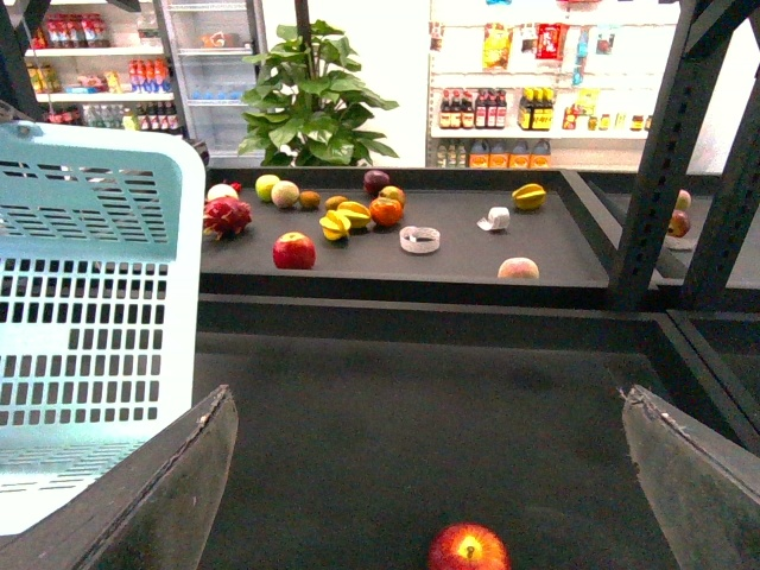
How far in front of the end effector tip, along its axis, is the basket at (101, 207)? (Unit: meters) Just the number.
0.339

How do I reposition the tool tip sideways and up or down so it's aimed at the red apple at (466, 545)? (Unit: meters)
right: 0.072, down: 0.365

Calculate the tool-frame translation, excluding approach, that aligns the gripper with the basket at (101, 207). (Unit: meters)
left: 0.268, down: 0.081

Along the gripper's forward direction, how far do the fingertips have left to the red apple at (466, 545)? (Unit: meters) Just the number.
0.190

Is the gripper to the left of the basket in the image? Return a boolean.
false

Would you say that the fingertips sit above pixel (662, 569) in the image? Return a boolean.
true

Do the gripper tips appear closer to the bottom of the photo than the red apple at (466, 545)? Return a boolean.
false

